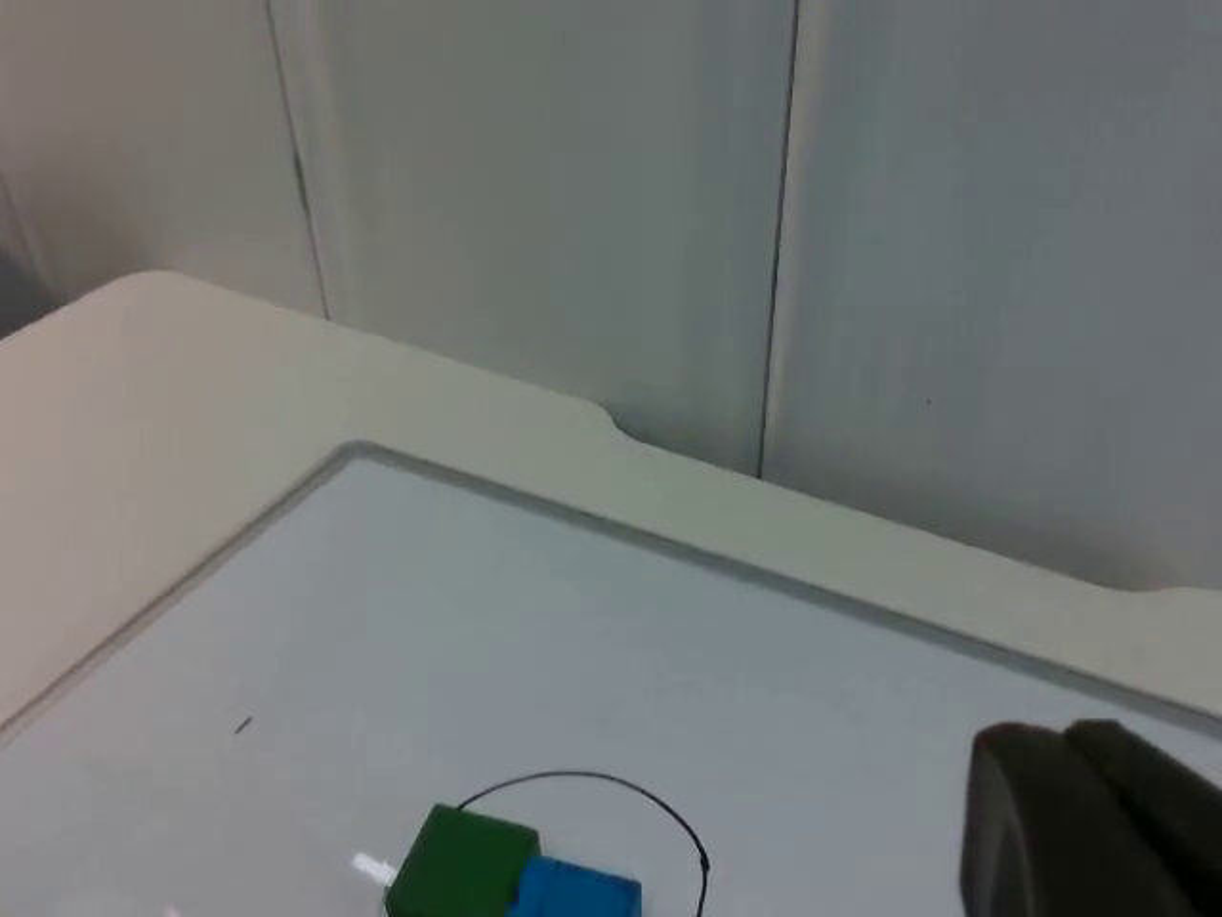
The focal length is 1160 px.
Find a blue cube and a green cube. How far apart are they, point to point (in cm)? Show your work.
Blue cube: at (554, 889), depth: about 46.8 cm
Green cube: at (464, 864), depth: about 47.9 cm
Gap across the image: about 3.8 cm
Depth gap = 47.9 - 46.8 = 1.1 cm
Straight-line distance = sqrt(gap across the image^2 + depth gap^2) = sqrt(3.8^2 + 1.1^2) = 4.0 cm
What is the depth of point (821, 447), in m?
0.777
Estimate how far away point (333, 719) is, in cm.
61.1
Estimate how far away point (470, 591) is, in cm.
68.5
